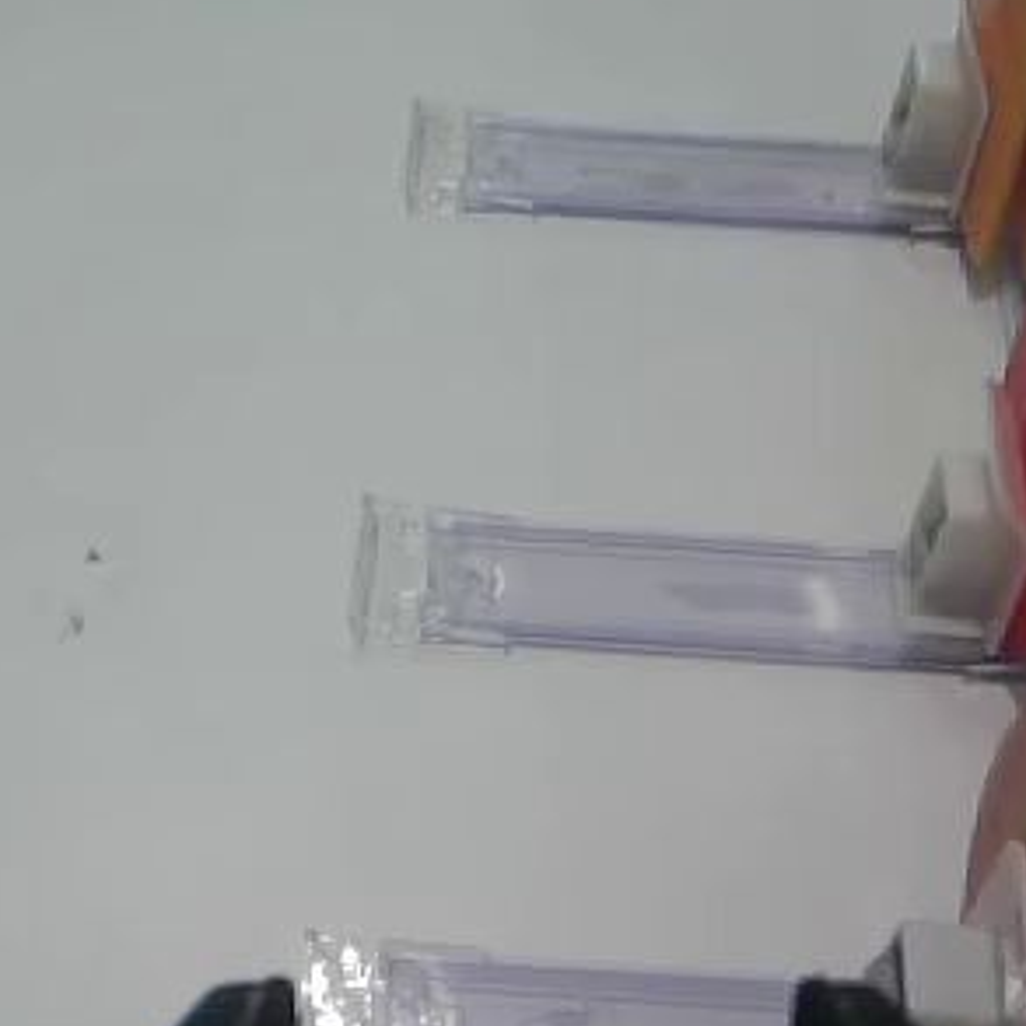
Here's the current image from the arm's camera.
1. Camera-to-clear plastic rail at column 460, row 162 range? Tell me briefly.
Depth: 0.489 m.
